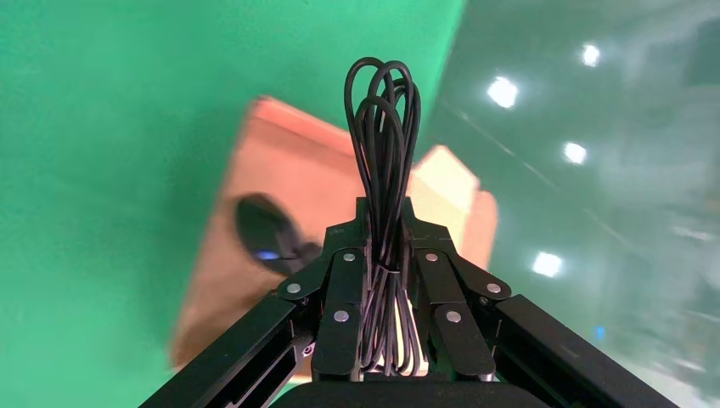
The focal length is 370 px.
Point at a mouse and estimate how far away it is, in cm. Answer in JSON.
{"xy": [268, 235], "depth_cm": 35.8}
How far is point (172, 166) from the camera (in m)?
0.313
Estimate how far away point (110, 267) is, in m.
0.290
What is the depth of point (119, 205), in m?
0.293
